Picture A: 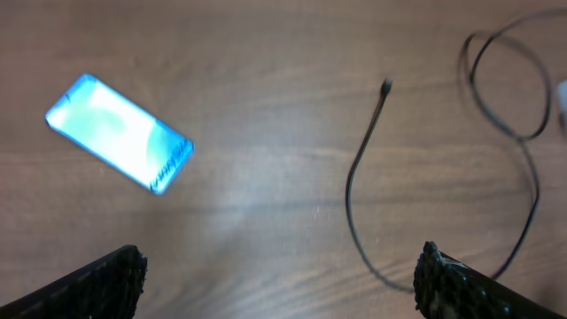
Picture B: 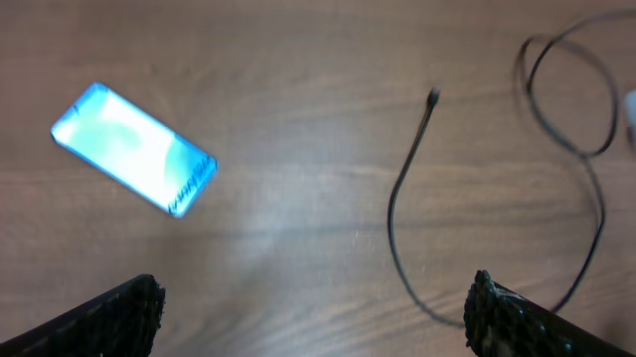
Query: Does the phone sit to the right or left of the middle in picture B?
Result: left
